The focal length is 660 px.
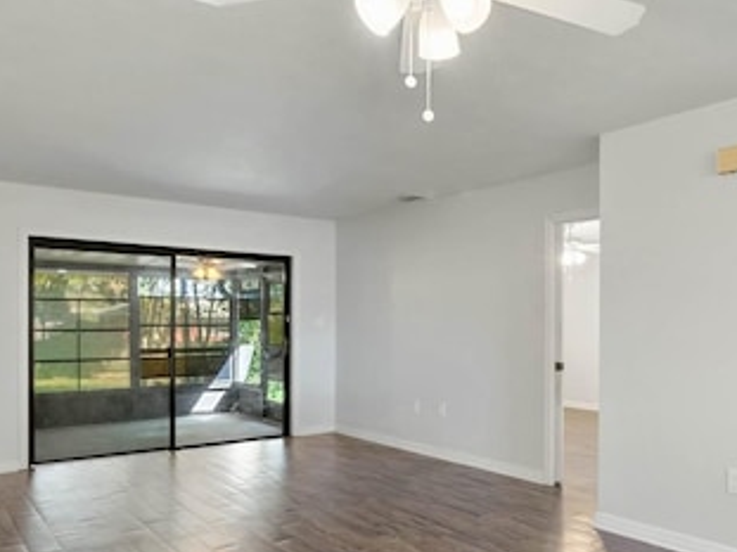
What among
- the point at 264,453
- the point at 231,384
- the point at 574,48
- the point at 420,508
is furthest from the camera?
the point at 231,384

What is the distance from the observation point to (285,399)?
735 centimetres

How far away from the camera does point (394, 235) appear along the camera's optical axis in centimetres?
678

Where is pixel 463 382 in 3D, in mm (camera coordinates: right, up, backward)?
(875, -970, -5793)

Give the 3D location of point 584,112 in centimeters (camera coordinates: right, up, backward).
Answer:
(120, 89, -356)

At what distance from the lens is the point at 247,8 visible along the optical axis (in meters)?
2.65

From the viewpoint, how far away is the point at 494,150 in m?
4.44

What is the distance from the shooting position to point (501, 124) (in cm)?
386

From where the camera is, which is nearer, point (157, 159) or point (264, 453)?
point (157, 159)

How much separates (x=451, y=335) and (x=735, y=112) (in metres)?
3.27

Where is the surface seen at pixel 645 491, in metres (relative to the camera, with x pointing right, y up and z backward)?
(1.62, -1.26, -3.54)

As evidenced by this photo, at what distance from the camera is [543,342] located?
197 inches

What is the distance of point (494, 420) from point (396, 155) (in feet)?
7.71

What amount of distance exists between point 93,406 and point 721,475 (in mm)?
5819

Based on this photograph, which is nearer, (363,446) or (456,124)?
(456,124)

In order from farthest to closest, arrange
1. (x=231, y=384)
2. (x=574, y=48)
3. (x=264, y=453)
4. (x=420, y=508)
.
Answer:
(x=231, y=384), (x=264, y=453), (x=420, y=508), (x=574, y=48)

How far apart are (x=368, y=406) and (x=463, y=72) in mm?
4602

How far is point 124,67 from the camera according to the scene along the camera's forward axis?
333 cm

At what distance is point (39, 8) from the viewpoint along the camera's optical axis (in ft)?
9.19

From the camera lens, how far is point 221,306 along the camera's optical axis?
7272mm

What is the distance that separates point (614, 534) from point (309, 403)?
14.3ft

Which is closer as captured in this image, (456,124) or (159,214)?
(456,124)

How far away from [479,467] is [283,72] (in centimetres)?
368
